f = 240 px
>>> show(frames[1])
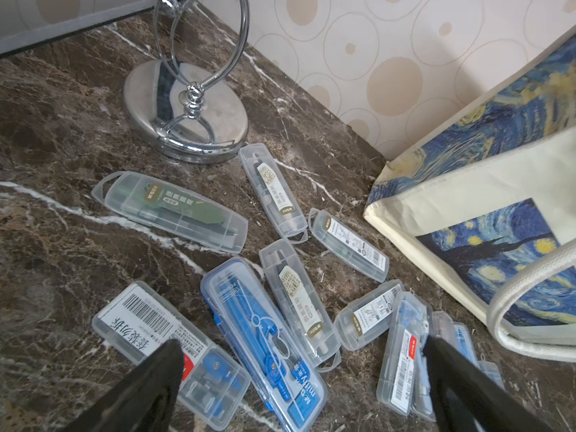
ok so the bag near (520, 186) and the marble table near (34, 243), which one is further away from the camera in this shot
The bag.
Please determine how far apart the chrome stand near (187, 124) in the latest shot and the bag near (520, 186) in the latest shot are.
Around 37.3 centimeters.
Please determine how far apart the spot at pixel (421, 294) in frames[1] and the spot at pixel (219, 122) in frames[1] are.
Around 38.8 centimeters.
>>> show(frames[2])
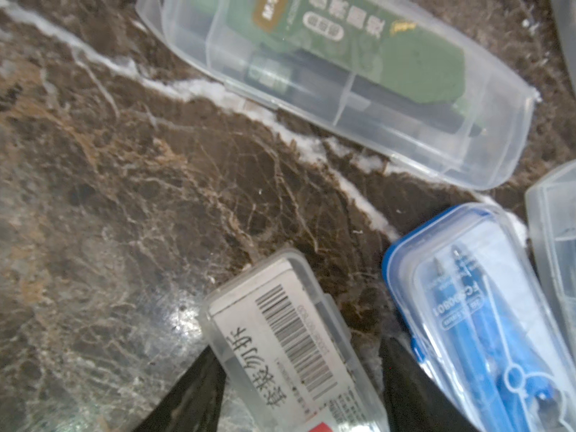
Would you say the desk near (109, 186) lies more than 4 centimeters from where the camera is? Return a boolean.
True
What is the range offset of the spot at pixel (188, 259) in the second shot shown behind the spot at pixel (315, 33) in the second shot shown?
Around 2.1 centimeters.
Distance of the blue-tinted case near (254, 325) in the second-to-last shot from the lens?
Around 22.9 centimeters.
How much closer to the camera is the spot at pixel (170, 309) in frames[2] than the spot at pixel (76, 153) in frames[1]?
14.3 centimeters.
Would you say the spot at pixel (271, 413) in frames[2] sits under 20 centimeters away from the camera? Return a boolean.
True
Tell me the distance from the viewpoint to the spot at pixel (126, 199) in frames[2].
Around 9.5 centimeters.
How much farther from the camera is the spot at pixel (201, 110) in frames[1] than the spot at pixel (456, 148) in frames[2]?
22.4 centimeters.
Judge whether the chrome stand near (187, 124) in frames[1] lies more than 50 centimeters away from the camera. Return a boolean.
False
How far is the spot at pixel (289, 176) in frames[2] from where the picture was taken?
Around 9.6 centimeters.
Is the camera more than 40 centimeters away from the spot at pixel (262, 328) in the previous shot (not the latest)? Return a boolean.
False
